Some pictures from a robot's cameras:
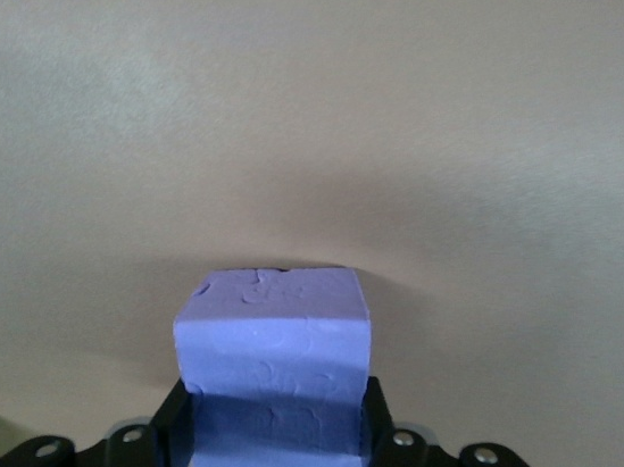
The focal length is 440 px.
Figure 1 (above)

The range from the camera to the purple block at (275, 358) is 135 millimetres.
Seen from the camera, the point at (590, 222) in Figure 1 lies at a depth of 190 millimetres.
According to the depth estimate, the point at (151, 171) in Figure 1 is 180 millimetres from the camera.
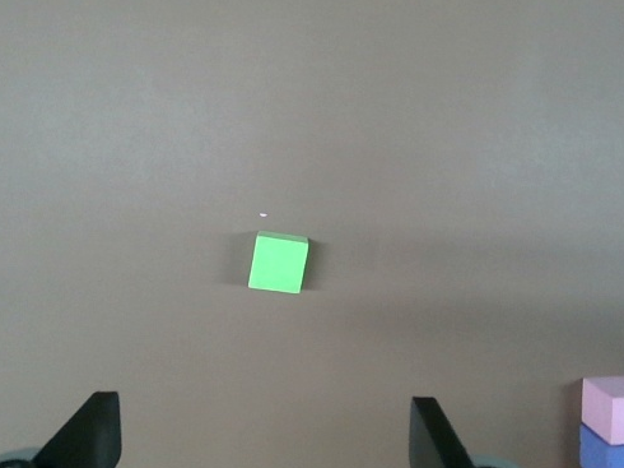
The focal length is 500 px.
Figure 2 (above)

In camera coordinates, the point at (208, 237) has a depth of 614 millimetres.
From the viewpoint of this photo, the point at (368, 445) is 649 millimetres away.
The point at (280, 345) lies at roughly 631 millimetres from the camera.
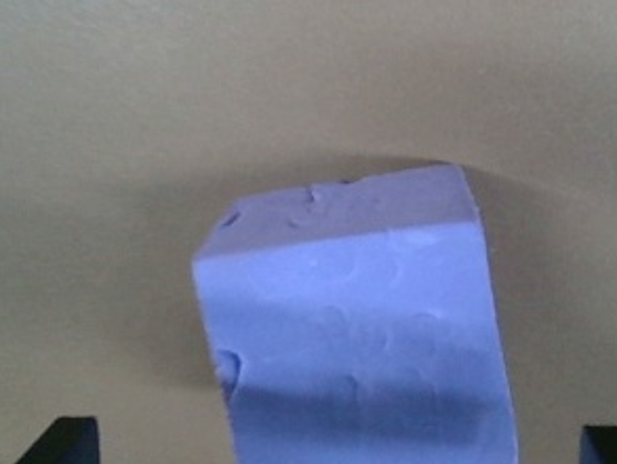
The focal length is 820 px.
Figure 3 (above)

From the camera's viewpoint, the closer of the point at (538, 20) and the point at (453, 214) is the point at (453, 214).
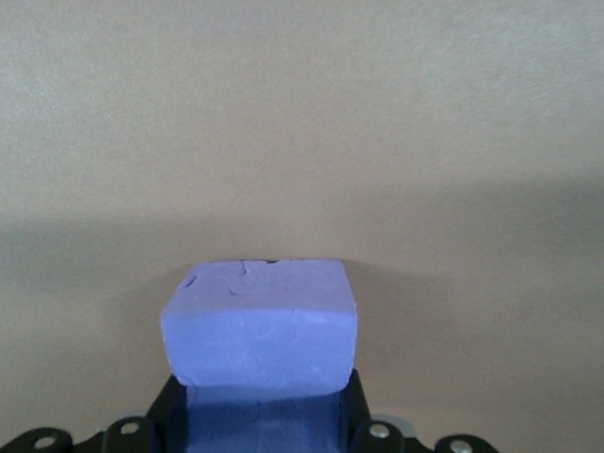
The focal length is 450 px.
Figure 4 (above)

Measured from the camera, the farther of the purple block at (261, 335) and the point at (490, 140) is the point at (490, 140).
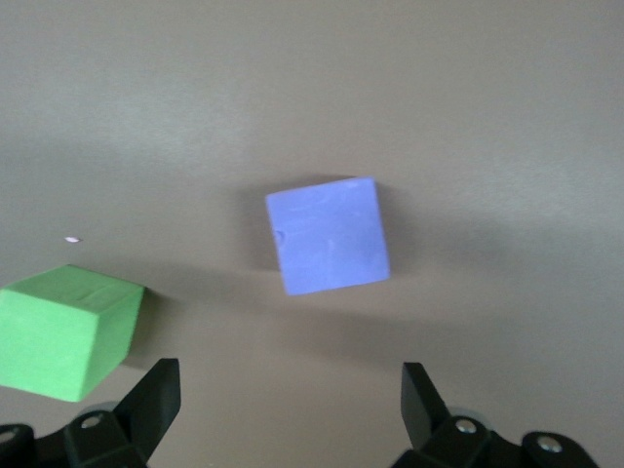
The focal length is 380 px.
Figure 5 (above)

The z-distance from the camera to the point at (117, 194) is 265 millimetres.
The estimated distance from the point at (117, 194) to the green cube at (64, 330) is 97 millimetres.
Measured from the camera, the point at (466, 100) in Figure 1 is 179 millimetres away.
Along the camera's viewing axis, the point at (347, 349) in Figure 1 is 135 millimetres out.
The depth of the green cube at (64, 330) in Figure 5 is 218 millimetres.
